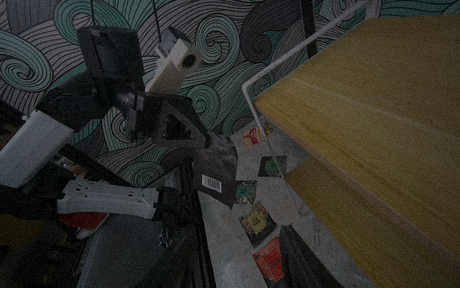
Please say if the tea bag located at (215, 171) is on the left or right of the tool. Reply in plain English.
left
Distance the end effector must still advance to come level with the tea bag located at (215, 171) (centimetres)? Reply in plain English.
11.9 cm more.
